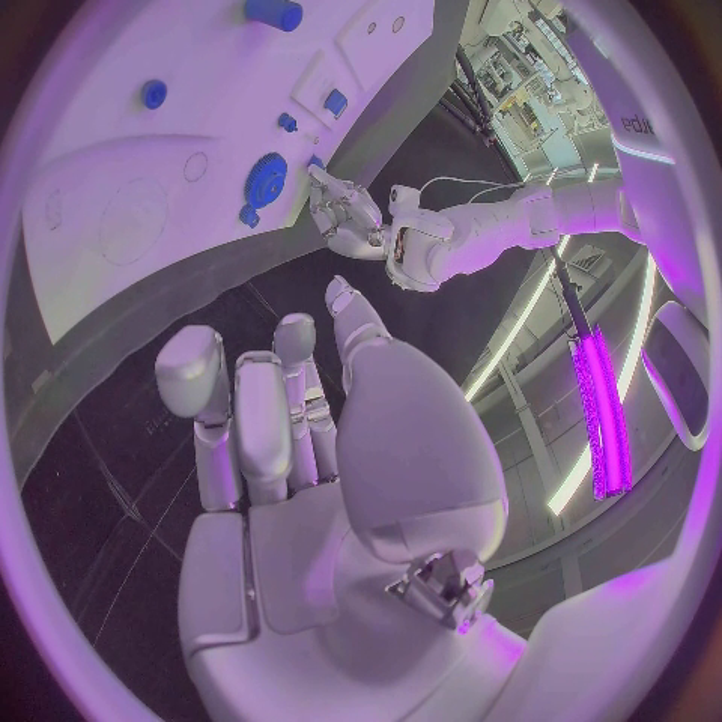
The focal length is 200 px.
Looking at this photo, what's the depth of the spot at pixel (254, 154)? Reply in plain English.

I'd say 15.6 cm.

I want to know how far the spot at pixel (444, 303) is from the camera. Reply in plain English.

113.4 cm from the camera.

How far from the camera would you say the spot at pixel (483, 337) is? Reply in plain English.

122.4 cm or so.

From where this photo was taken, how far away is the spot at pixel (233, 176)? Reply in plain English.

I'd estimate 15.5 cm.

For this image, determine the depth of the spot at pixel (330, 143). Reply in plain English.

I'd say 25.1 cm.

